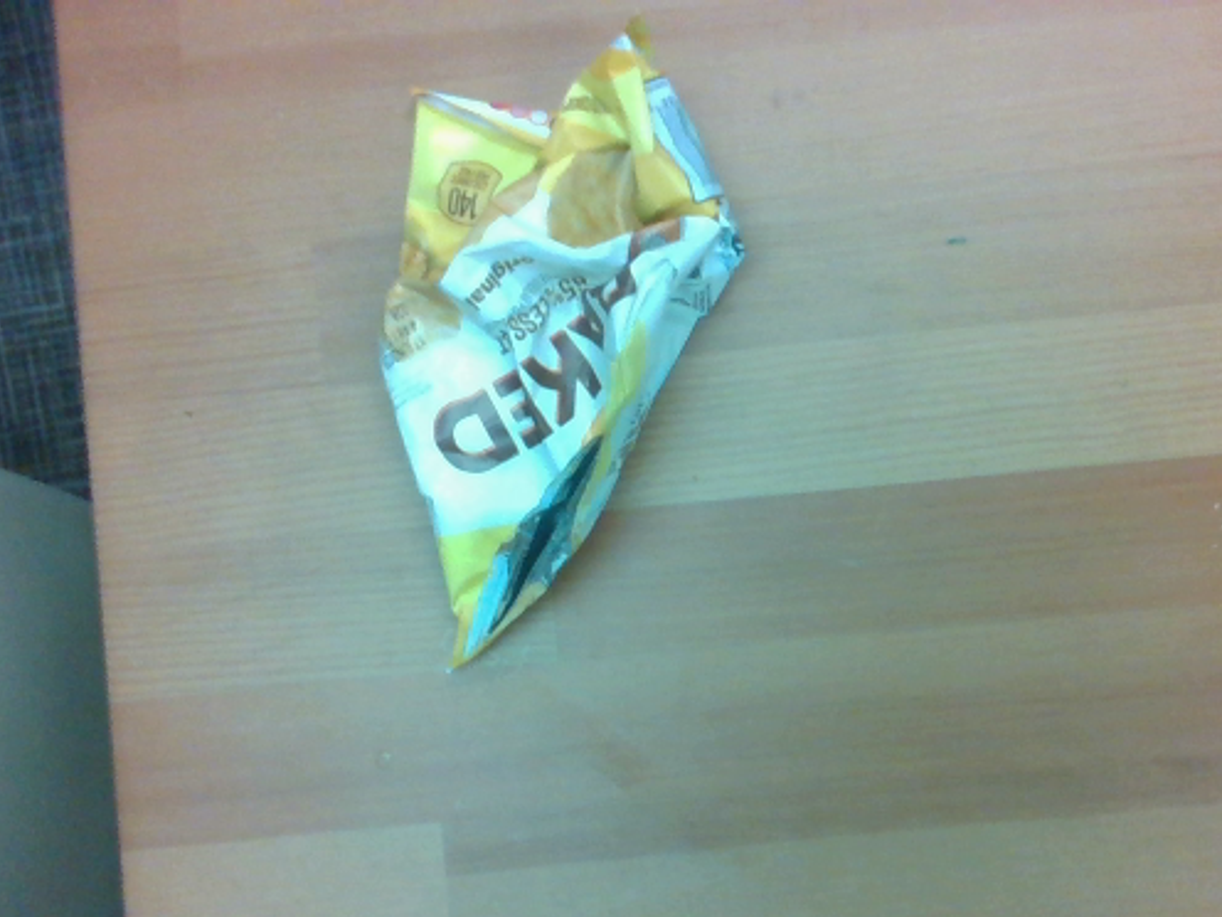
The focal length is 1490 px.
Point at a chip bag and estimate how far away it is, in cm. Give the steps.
Pixel: (572, 235)
Edge pixels: (388, 381), (709, 304)
Span in pixels = √((709 - 388)² + (381 - 304)²) = 330 px
Actual span ≈ 9.0 cm
Distance from the camera = focal length · actual span / span in pixels = 1490 · 9.0 / 330 = 40.6 cm
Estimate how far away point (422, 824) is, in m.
0.424
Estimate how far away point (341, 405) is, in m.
0.421
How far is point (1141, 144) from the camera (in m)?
0.422
